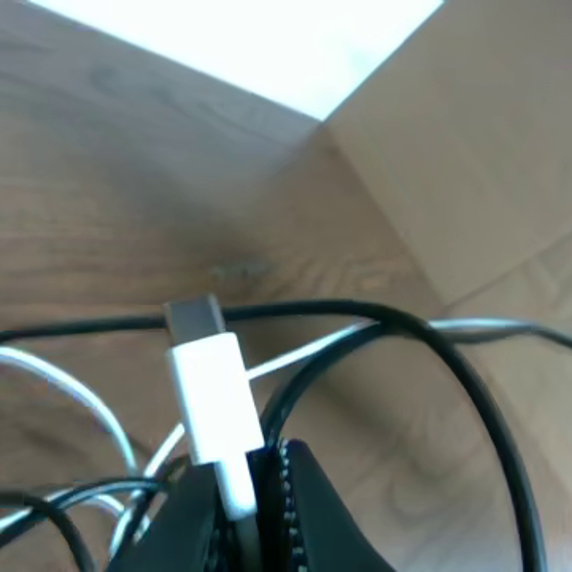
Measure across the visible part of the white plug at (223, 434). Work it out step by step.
Real size ≈ 3.5 cm
Edge pixels: (192, 301), (243, 518)
Apparent size = sqrt((243 - 192)^2 + (518 - 301)^2) = 223 px
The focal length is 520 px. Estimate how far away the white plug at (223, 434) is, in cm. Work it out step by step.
Depth = focal length * real size / apparent size = 520 * 3.5 / 223 = 8.2 cm
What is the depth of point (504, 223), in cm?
79.8
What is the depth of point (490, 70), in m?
0.791
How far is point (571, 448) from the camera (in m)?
0.768
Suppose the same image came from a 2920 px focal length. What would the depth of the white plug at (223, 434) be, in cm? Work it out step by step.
Depth = focal length * real size / apparent size = 2920 * 3.5 / 223 = 45.8 cm
